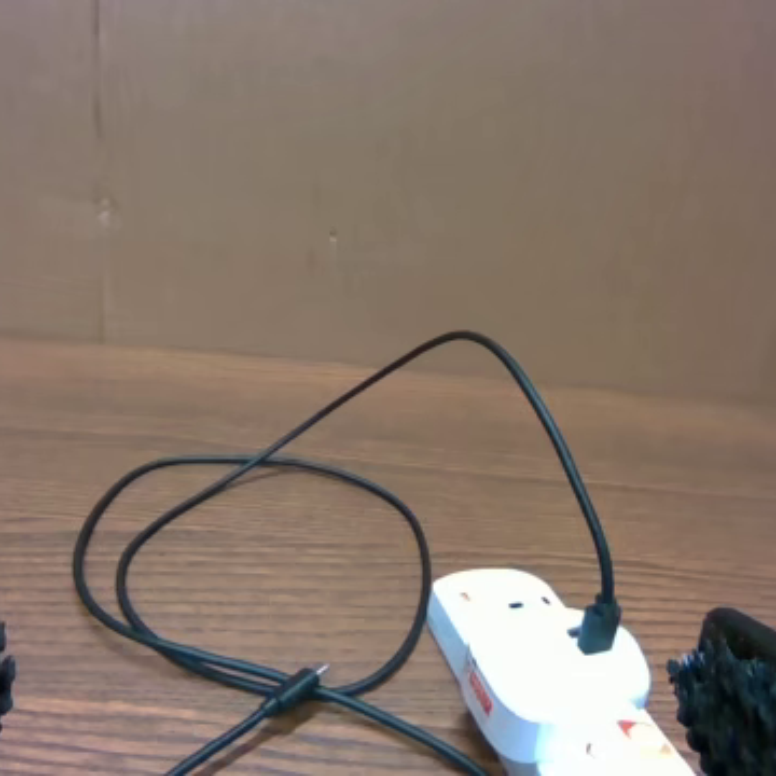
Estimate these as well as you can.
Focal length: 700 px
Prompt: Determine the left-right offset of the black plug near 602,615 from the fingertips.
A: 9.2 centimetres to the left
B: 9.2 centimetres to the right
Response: B

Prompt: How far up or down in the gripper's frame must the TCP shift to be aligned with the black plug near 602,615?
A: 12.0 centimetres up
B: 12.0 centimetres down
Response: B

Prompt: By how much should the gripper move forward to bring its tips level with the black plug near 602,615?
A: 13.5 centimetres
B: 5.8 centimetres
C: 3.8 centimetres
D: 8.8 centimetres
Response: A

